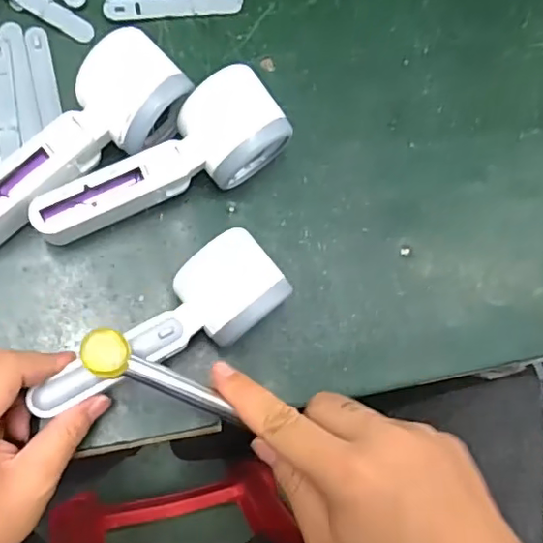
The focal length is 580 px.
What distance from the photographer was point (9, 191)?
340 millimetres

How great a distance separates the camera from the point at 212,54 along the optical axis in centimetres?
43.1

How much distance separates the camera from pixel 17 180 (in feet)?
1.12

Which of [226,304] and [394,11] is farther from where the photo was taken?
[394,11]

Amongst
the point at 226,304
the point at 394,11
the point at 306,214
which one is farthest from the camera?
the point at 394,11

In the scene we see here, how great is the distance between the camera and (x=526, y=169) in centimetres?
46.8

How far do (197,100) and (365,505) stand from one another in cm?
25.5

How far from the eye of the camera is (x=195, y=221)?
0.40 metres

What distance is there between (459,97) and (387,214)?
0.346 ft

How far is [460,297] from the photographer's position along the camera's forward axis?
17.05 inches

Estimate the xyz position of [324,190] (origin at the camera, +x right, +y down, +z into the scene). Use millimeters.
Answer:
(34, -52, 428)

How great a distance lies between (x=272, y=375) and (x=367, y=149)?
17.6 centimetres

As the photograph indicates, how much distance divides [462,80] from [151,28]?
22.7 cm

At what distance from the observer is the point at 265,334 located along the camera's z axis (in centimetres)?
39.4

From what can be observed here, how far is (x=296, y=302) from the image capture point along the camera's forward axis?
0.41m

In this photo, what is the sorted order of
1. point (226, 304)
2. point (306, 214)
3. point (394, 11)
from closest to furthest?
1. point (226, 304)
2. point (306, 214)
3. point (394, 11)

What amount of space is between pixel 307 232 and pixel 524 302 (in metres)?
0.17

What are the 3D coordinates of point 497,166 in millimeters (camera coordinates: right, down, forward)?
(162, -70, 463)

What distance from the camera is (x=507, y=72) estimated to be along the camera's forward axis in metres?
0.48

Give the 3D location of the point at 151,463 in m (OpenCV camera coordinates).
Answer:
(-0.229, 0.365, 1.022)

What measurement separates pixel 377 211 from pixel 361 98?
8.3 centimetres

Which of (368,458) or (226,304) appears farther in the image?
(226,304)
